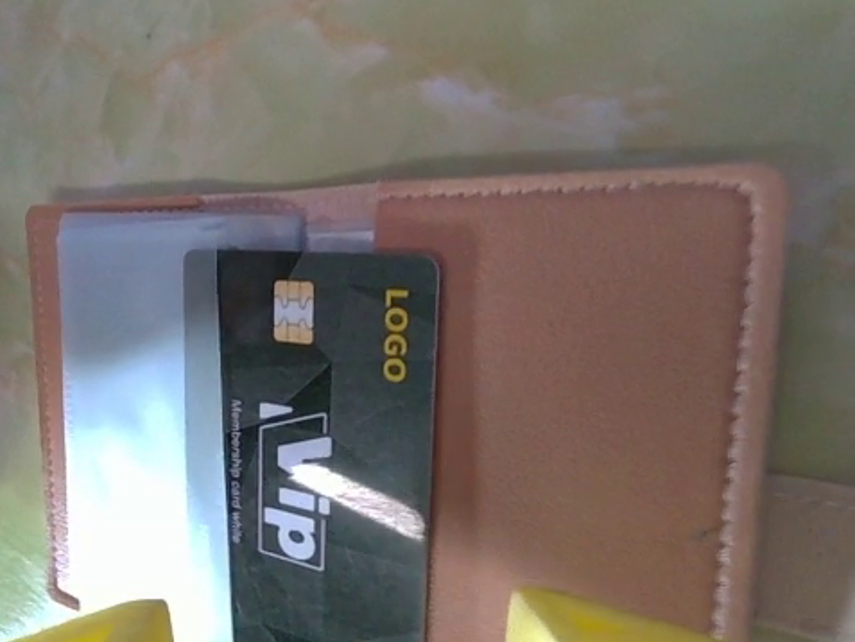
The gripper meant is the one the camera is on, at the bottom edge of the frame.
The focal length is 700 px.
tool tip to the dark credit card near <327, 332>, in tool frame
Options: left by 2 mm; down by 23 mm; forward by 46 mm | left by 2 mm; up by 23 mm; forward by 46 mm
left by 2 mm; up by 23 mm; forward by 46 mm
